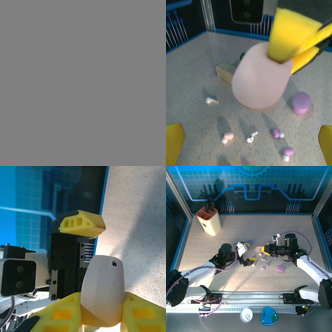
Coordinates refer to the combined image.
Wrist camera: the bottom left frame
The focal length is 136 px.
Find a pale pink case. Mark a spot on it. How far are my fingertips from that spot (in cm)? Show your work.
Where the fingertips would meet: pixel (102, 300), depth ≈ 9.3 cm
Pale pink case: pixel (101, 295), depth ≈ 7.7 cm
Ahead = object depth - fingertip depth = 7.7 - 9.3 = -1.6 cm
Right of the fingertips ≈ -0.1 cm
Down from the fingertips ≈ -0.9 cm
Distance = √(ahead² + right² + down²) = √((-1.6)² + (-0.1)² + (-0.9)²) = 1.8 cm
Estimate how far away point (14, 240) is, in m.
0.666
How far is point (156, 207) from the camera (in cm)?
33.3
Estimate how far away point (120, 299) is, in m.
0.079
